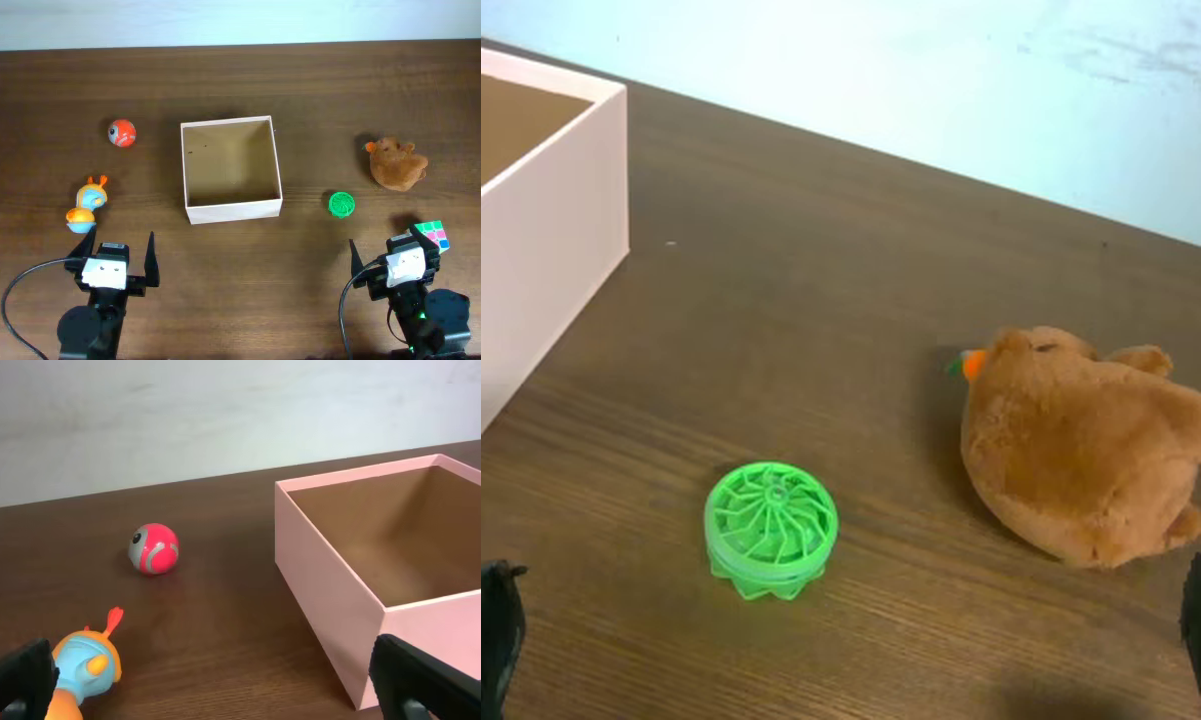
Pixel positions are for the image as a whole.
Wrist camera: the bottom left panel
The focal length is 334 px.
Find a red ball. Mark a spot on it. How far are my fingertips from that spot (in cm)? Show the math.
Where the fingertips would meet: at (213, 654), depth ≈ 9.5 cm
Red ball: at (153, 549), depth ≈ 37.6 cm
Ahead = object depth - fingertip depth = 37.6 - 9.5 = 28.1 cm
Right of the fingertips ≈ -7.1 cm
Down from the fingertips ≈ -1.9 cm
Straight-line distance = √(ahead² + right² + down²) = √(28.1² + (-7.1)² + (-1.9)²) = 29.0 cm
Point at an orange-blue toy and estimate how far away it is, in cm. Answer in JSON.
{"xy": [87, 666], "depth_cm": 24.6}
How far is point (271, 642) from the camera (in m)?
0.302
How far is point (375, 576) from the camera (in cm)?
35.2
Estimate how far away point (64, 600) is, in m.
0.381
